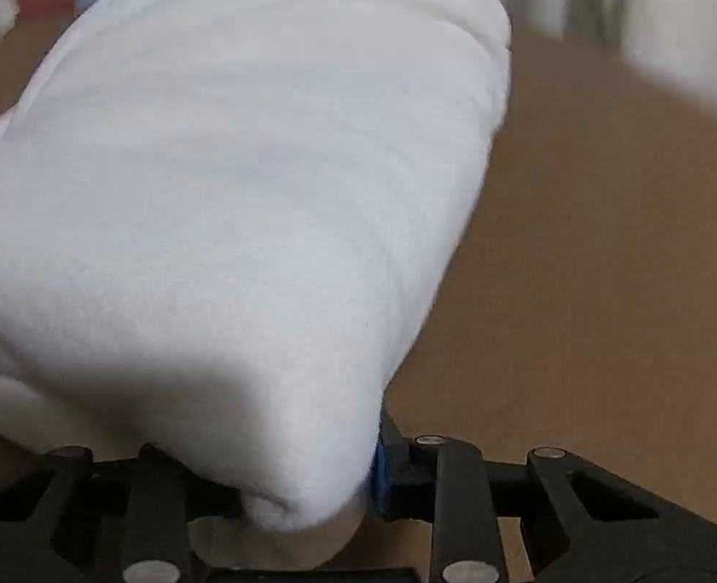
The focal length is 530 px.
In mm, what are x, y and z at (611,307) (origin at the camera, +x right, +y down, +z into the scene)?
(112, 7, 218)

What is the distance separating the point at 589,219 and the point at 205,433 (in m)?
0.245

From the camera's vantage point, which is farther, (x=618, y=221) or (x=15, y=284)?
(x=618, y=221)

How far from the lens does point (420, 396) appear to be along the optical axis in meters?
0.174

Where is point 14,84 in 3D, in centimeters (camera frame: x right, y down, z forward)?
(-30.5, -18.8, 38.4)

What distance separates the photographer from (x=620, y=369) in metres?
0.192

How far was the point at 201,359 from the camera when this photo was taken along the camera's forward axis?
3.20 inches

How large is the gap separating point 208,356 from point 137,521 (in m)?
0.028

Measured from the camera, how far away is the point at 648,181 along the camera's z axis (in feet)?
1.039

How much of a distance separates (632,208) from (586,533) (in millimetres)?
266

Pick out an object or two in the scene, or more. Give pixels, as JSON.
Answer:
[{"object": "thick white fleece garment", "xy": [200, 200]}]

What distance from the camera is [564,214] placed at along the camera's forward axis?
0.267 meters

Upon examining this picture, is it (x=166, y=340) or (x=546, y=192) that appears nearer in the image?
(x=166, y=340)

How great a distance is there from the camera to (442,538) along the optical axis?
0.219 feet

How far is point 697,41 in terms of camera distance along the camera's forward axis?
662mm

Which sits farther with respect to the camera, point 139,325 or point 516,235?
point 516,235

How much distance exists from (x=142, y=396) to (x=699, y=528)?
90mm

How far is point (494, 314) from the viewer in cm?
20.7
